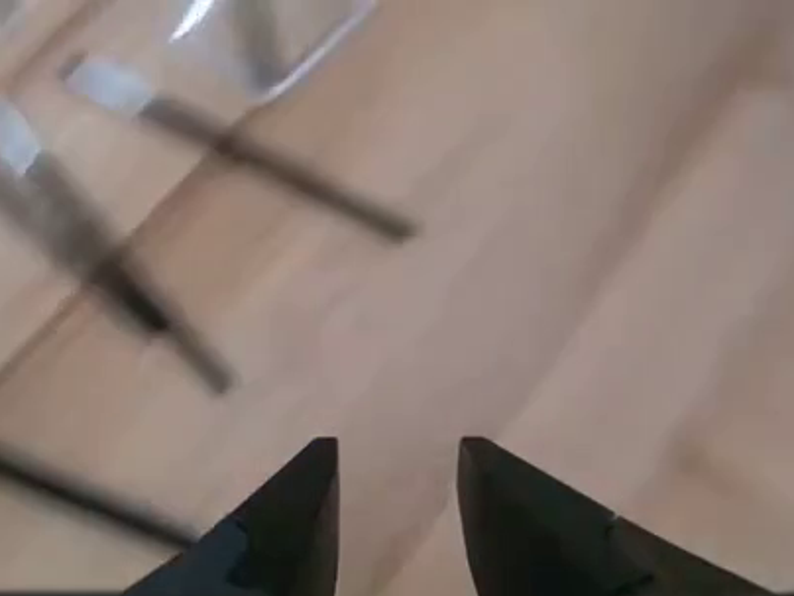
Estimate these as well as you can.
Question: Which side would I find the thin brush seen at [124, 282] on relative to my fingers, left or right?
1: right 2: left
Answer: 2

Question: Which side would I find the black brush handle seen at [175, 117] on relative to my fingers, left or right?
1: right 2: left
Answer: 2

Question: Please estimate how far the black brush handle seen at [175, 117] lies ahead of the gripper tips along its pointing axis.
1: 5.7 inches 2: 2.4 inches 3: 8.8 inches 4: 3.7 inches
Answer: 1

